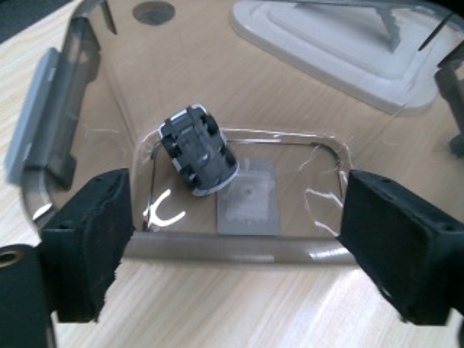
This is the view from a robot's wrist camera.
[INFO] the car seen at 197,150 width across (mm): 48
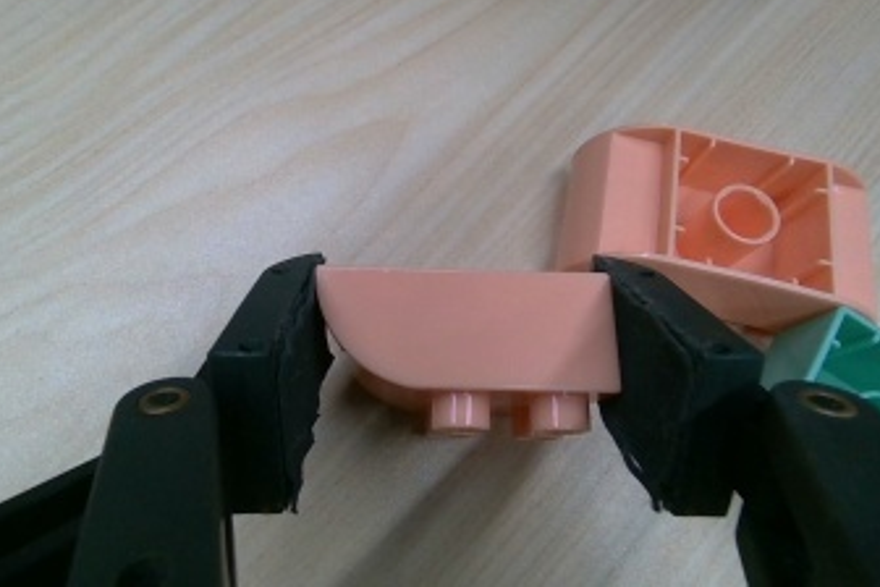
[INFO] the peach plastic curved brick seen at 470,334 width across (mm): 23
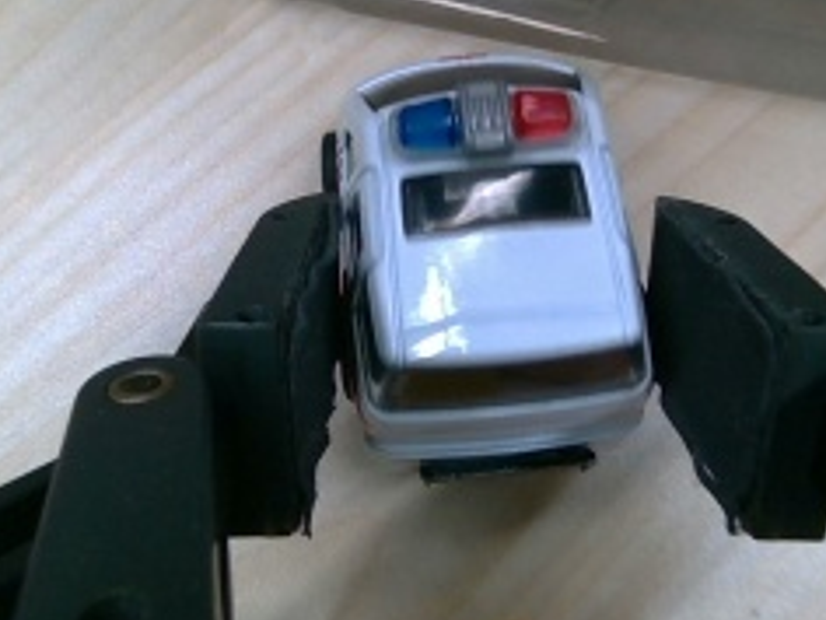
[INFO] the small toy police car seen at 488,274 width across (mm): 34
